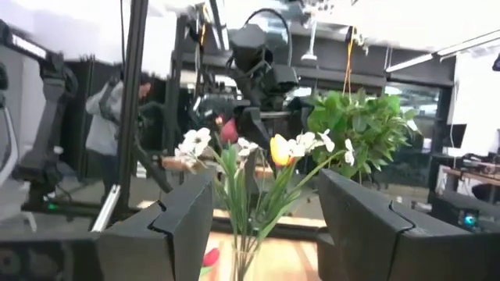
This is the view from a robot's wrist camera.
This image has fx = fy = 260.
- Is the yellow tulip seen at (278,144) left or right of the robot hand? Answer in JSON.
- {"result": "right"}
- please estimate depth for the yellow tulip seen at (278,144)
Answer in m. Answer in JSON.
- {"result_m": 0.397}
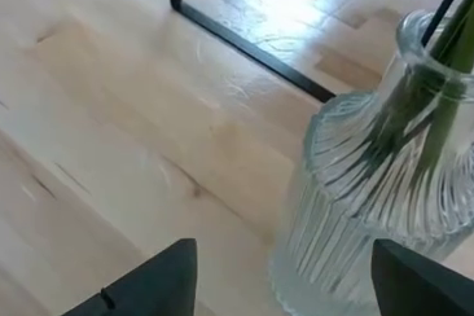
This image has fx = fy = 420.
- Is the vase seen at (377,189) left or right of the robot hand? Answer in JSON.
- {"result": "right"}
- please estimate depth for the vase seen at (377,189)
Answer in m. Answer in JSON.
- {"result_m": 0.119}
